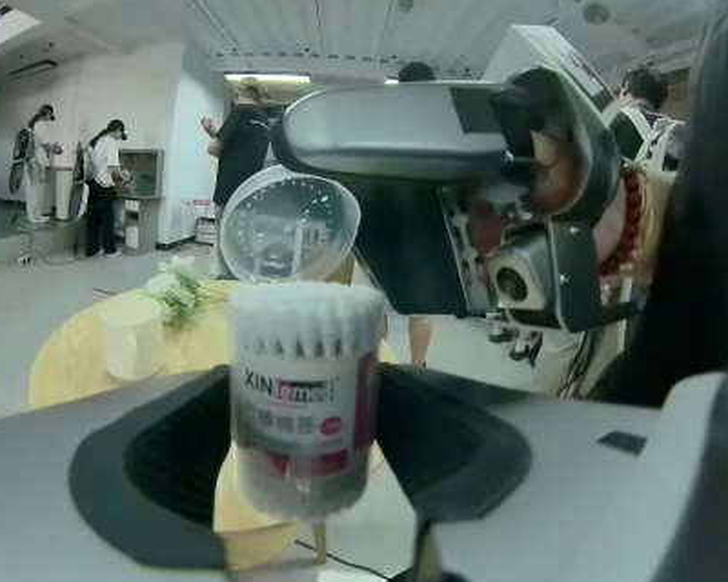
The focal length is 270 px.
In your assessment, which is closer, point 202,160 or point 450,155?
point 450,155

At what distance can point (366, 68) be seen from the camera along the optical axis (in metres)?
3.082

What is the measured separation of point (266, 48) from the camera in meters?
2.594

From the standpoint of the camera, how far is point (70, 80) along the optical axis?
171.1 centimetres

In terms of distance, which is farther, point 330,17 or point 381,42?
point 381,42

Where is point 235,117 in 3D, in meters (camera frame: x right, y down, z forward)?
(-0.730, -1.022, 1.284)

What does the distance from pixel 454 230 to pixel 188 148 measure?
388.6 cm

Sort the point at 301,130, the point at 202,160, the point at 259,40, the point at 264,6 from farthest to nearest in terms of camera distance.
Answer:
the point at 202,160 > the point at 259,40 > the point at 264,6 > the point at 301,130

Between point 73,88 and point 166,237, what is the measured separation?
110.61 inches

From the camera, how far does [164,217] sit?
8.890ft

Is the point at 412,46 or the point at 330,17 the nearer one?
the point at 330,17

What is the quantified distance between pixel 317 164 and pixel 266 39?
3963 mm

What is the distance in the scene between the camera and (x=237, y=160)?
4.525 feet

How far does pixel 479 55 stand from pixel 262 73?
108.53 inches

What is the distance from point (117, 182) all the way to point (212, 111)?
1812 millimetres

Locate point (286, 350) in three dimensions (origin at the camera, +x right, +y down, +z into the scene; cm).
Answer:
(-2.0, 1.6, 7.2)

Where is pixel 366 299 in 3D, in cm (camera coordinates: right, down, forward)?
(0.1, 0.2, 8.2)

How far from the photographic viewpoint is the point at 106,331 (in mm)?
242

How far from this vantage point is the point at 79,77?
1.741m

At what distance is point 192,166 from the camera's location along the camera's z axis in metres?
2.907

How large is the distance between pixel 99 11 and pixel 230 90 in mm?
2278

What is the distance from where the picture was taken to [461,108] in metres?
0.081

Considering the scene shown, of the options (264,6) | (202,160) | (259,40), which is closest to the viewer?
(264,6)
